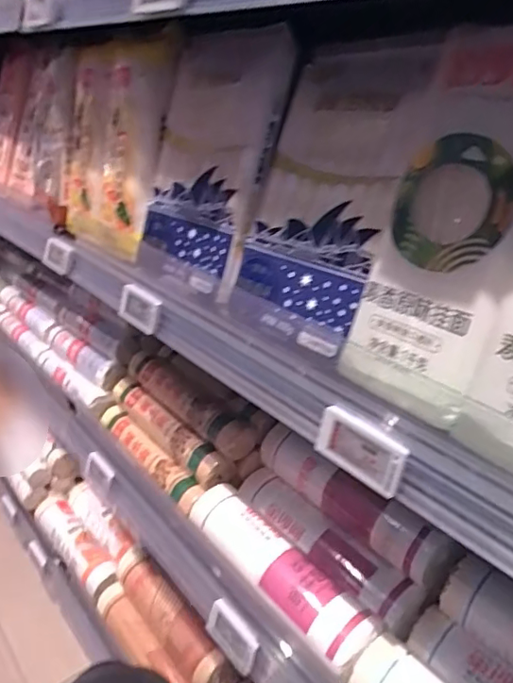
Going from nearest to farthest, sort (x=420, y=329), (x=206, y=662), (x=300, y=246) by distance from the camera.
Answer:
(x=420, y=329), (x=300, y=246), (x=206, y=662)

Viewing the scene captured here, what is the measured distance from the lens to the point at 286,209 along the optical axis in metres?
0.493

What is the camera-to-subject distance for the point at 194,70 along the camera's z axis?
63.3 cm

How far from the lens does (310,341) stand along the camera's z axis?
0.441 m

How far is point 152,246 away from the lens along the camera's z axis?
1.968 feet

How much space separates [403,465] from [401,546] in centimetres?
22.8

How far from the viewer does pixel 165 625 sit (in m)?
0.755

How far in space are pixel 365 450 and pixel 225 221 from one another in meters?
0.273

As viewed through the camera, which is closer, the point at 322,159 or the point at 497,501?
the point at 497,501

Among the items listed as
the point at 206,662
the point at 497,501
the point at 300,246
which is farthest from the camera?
the point at 206,662

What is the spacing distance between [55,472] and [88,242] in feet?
1.767

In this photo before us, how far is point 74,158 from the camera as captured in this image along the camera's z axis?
0.725 metres

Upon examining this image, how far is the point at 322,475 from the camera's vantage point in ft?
2.016

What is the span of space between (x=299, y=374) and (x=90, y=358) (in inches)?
22.19

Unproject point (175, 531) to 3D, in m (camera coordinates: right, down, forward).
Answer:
(-0.103, 0.242, 0.685)

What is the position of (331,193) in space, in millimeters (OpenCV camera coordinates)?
(64, -126, 457)

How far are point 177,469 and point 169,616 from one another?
0.235 m

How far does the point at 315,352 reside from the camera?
438mm

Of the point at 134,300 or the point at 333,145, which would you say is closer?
the point at 333,145

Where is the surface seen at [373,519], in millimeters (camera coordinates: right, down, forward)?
(122, 185, 561)

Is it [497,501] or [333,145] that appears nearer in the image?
[497,501]

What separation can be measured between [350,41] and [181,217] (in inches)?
9.34

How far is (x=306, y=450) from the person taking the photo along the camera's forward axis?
0.657 meters
